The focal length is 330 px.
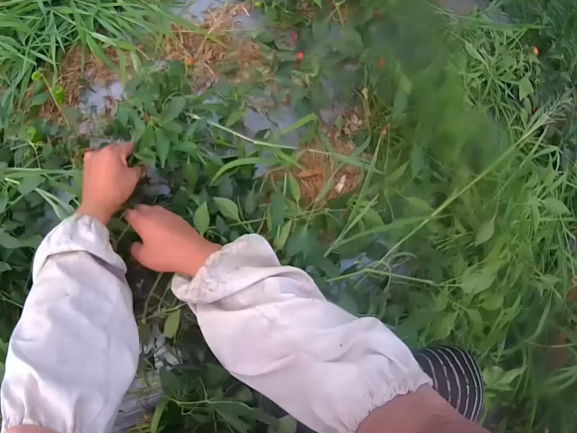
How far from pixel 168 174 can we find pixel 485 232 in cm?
57.3

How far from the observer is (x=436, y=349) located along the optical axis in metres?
0.33

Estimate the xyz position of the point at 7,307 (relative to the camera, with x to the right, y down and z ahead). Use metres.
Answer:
(-0.463, 0.154, 0.384)

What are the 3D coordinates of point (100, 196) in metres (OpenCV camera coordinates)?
(-0.241, -0.028, 0.372)

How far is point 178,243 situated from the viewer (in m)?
0.37

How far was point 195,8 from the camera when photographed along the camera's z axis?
0.69 metres

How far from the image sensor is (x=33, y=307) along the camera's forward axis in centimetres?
24.3

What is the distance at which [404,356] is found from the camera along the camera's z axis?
278mm

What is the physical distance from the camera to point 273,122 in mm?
619

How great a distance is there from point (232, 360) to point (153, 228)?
0.19 meters

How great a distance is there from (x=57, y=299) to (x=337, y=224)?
16.10 inches

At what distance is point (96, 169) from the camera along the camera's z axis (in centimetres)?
37.6

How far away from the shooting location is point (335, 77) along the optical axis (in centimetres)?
67.1

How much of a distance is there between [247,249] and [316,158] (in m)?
0.34

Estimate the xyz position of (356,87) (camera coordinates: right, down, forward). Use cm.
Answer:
(15.4, -26.8, 64.5)

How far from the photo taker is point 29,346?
0.703ft
